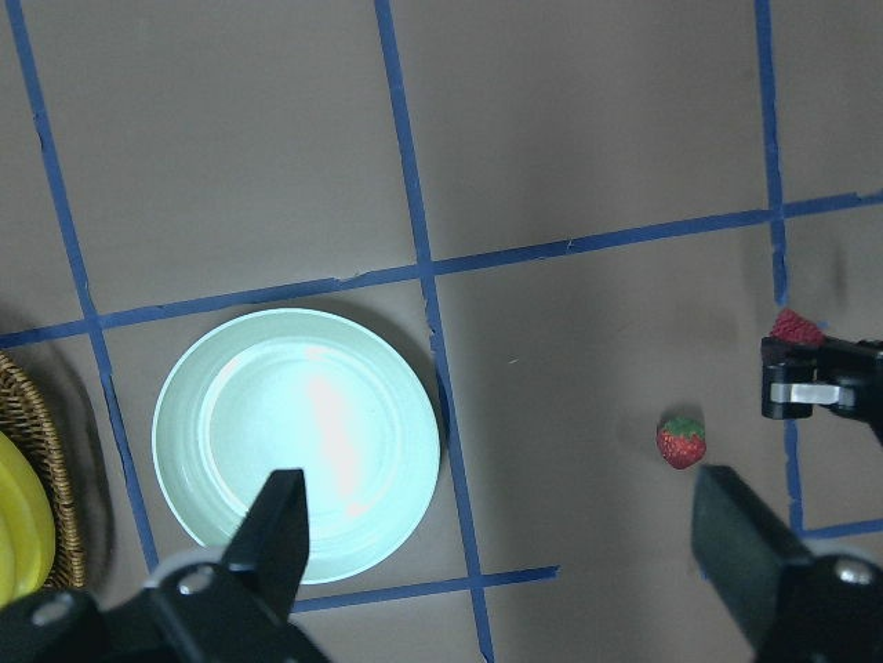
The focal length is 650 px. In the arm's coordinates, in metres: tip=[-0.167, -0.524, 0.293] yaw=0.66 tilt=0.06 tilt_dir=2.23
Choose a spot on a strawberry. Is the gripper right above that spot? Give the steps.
Strawberry: pixel (679, 435)
Going straight down, the gripper lands at: (478, 323)
Offset right in the picture ≈ 0.134 m
Offset up in the picture ≈ -0.076 m
Picture right, in the arm's axes = (cos(yaw), sin(yaw)) = (cos(0.66), sin(0.66)) = (0.790, 0.613)
Picture up, in the arm's axes = (-sin(yaw), cos(yaw)) = (-0.613, 0.790)
Move = offset right × picture right + offset up × picture up = 0.134 × (0.790, 0.613) + (-0.076) × (-0.613, 0.790) = (0.152, 0.022) m
Goal = tip + move = (-0.167, -0.524) + (0.152, 0.022) = (-0.015, -0.502) m
Length of the move = √(0.152² + 0.022²) = 0.154 m
Lined up (within 0.02 m)? 0.154 ≥ 0.02, so no
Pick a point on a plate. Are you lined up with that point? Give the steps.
Plate: pixel (286, 387)
Going straight down, the gripper lands at: (478, 323)
Offset right in the picture ≈ -0.136 m
Offset up in the picture ≈ -0.044 m
Picture right, in the arm's axes = (cos(yaw), sin(yaw)) = (cos(0.66), sin(0.66)) = (0.790, 0.613)
Picture up, in the arm's axes = (-sin(yaw), cos(yaw)) = (-0.613, 0.790)
Move = offset right × picture right + offset up × picture up = -0.136 × (0.790, 0.613) + (-0.044) × (-0.613, 0.790) = (-0.080, -0.118) m
Goal = tip + move = (-0.167, -0.524) + (-0.080, -0.118) = (-0.247, -0.642) m
Length of the move = √((-0.080)² + (-0.118)²) = 0.143 m
Lined up (within 0.02 m)? 0.143 ≥ 0.02, so no
